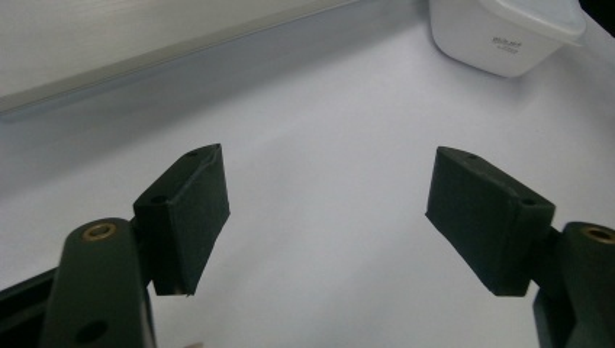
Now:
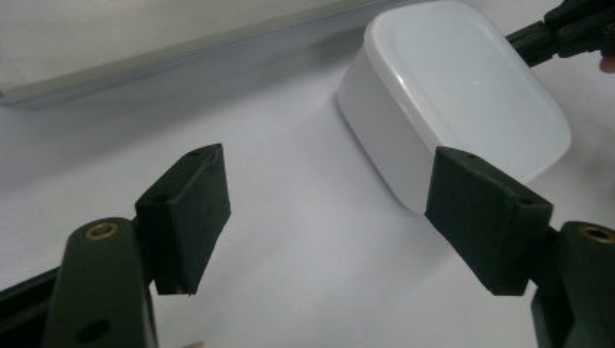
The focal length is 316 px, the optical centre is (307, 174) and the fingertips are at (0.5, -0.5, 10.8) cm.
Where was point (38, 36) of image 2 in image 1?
[14, 47]
